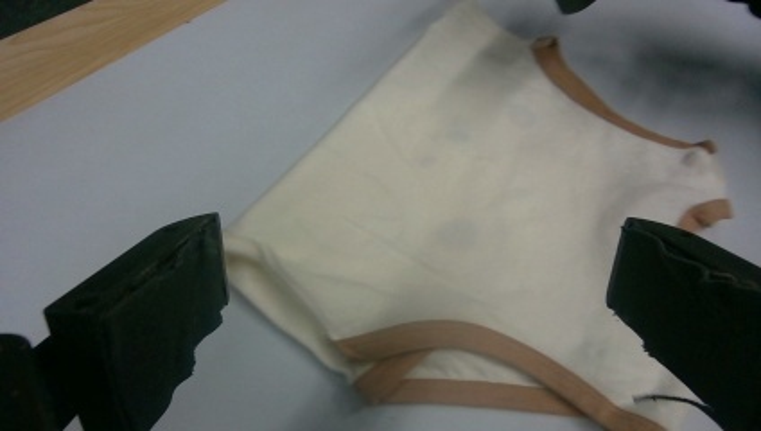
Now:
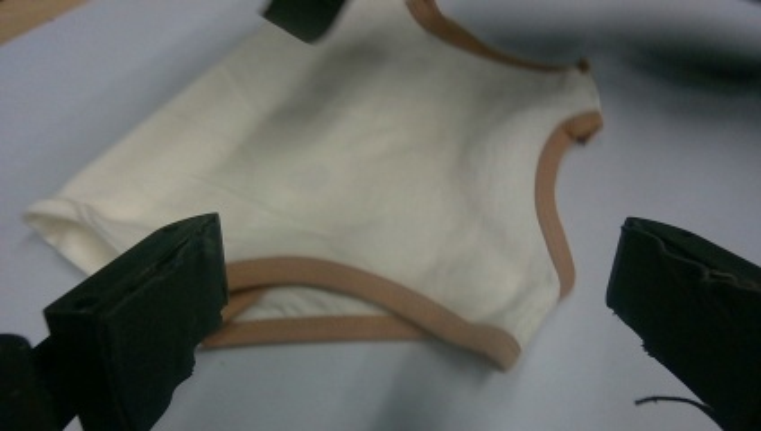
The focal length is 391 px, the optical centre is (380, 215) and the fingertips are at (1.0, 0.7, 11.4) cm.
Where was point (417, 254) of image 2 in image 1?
[566, 329]
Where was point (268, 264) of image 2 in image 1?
[433, 327]
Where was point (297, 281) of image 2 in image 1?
[459, 345]
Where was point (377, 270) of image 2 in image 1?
[530, 342]
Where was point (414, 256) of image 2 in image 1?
[563, 332]
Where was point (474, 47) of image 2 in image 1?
[599, 109]
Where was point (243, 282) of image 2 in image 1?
[410, 342]
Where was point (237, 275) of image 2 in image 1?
[405, 335]
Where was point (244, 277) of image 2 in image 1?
[411, 337]
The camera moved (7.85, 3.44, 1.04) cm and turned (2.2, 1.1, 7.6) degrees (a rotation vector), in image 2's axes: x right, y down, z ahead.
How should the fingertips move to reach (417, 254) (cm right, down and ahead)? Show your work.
Match in image 1: (566, 329)
Lens distortion: small
Without the rotation = (566, 329) rotated by (-2.2, -1.1, -7.6) degrees = (573, 319)
Disparity in x = 573 - 417 = 156 px
Pixels from centre = 573 - 380 = 193 px
Depth = (focal length * move right - pixels from centre * move ahead) / disparity = (391 * 7.85 - 193 * 1.04) / 156 = (3069.35 - 200.72) / 156 = 2868.63 / 156 = 18.4 cm
Right of the camera = (x - centre x) * depth / focal length = (417 - 380) * 18.4 / 391 = 1.7 cm
Down from the camera = (y - centre y) * depth / focal length = (254 - 215) * 18.4 / 391 = 1.8 cm
From the fingertips = (right, down, depth) - fingertips = (1.7, 1.8, 18.4) - (1.0, 0.7, 11.4) = (0.7, 1.1, 7.0) cm
Would the fingertips close on that exact spot? no
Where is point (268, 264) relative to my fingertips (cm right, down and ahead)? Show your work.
Match in image 1: (433, 327)
Lens distortion: small
Without the rotation = (433, 327) rotated by (-2.2, -1.1, -7.6) degrees = (441, 335)
Disparity in x = 441 - 268 = 173 px
Pixels from centre = 441 - 380 = 61 px
Depth = (focal length * move right - pixels from centre * move ahead) / disparity = (391 * 7.85 - 61 * 1.04) / 173 = (3069.35 - 63.44) / 173 = 3005.91 / 173 = 17.4 cm
Right of the camera = (x - centre x) * depth / focal length = (268 - 380) * 17.4 / 391 = -5.0 cm
Down from the camera = (y - centre y) * depth / focal length = (264 - 215) * 17.4 / 391 = 2.2 cm
From the fingertips = (right, down, depth) - fingertips = (-5.0, 2.2, 17.4) - (1.0, 0.7, 11.4) = (-6.0, 1.5, 6.0) cm
Would the fingertips close on that exact spot? no
